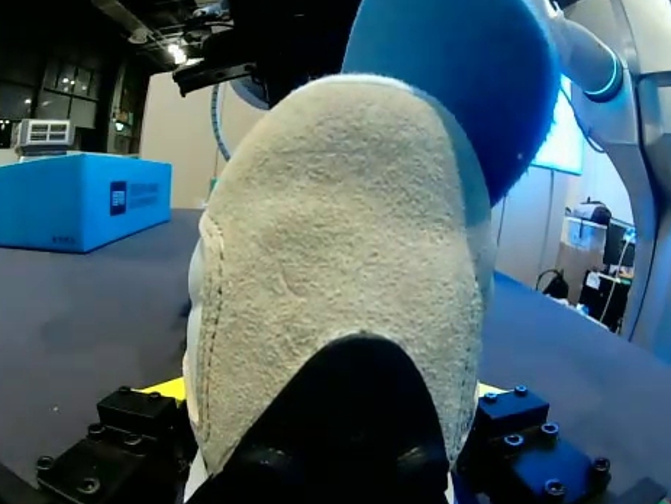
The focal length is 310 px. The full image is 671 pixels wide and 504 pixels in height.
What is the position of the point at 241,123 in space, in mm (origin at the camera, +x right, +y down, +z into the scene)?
(-723, -1000, 2154)

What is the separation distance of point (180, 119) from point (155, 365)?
2.626m

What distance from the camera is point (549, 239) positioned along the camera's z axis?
7.733 ft

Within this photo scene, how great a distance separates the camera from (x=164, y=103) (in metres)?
2.138

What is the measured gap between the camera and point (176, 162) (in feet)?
7.341

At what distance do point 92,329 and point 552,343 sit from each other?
36.9 cm

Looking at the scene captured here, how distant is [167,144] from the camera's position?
220.1 cm

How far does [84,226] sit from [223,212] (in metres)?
0.418

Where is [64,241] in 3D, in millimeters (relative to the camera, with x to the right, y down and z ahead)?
(-387, -19, 311)

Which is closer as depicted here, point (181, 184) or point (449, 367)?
point (449, 367)

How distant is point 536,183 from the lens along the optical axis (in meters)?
2.125

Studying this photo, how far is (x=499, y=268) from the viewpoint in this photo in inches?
92.57

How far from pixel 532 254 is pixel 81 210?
2848 mm

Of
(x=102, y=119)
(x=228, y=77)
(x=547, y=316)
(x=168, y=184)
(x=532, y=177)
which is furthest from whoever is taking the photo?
(x=102, y=119)

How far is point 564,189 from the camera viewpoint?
7.623 feet

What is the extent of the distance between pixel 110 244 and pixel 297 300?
48.0cm

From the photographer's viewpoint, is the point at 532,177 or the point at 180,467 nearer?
the point at 180,467

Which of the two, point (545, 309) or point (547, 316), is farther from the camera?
point (545, 309)

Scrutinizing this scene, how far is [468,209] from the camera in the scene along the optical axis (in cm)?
5.6

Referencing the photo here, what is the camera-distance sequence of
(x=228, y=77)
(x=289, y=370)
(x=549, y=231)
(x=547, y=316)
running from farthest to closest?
1. (x=549, y=231)
2. (x=547, y=316)
3. (x=228, y=77)
4. (x=289, y=370)

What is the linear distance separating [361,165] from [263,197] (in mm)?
18

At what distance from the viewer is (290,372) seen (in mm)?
48

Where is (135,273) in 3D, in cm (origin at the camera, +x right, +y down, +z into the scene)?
(-22.0, 2.2, 28.6)
